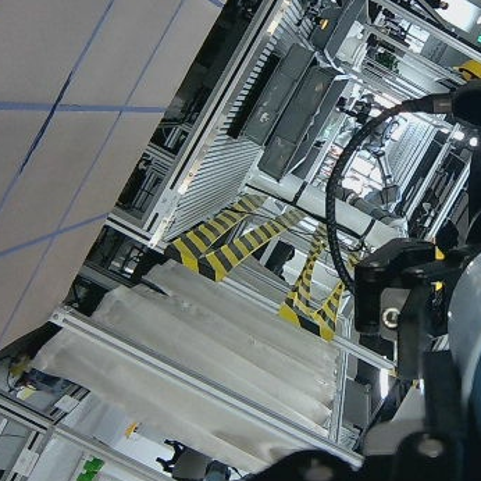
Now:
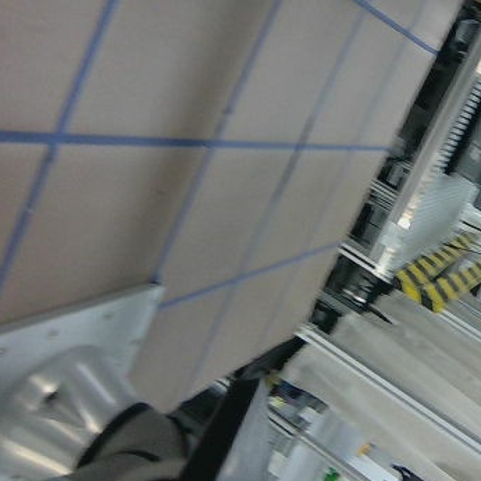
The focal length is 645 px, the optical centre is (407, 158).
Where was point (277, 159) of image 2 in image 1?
[25, 121]
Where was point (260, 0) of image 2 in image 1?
out of view
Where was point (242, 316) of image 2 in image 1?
out of view
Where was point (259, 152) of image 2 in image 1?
out of view
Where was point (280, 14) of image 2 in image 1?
out of view
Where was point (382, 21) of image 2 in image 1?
out of view
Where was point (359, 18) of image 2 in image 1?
out of view
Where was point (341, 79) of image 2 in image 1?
[109, 30]
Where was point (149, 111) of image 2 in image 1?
out of view
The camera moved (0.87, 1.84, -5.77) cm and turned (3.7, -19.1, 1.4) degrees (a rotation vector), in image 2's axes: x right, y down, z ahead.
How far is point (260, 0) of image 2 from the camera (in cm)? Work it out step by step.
Same point in image 1: out of view, so can't triangulate
Estimated depth ≈ 70.8 cm
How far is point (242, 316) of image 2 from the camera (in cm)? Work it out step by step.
Same point in image 1: out of view, so can't triangulate
Estimated depth ≈ 116.3 cm
